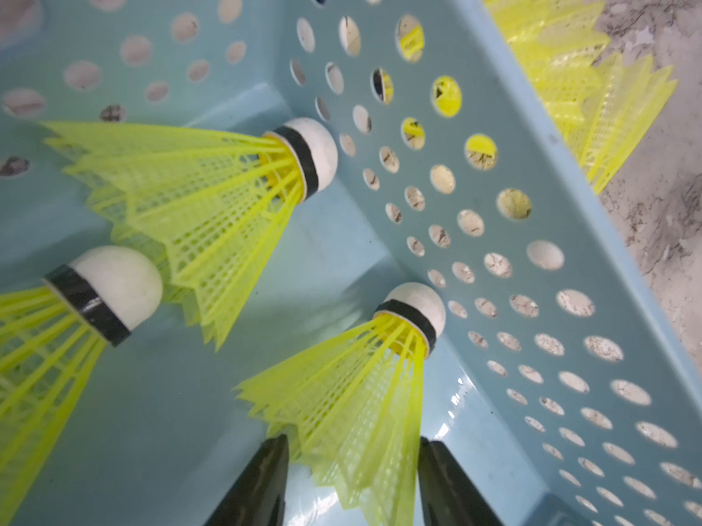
Centering the claw on the neon yellow shuttlecock located at [341, 397] means moving it 0.3 centimeters to the left and 1.0 centimeters up.
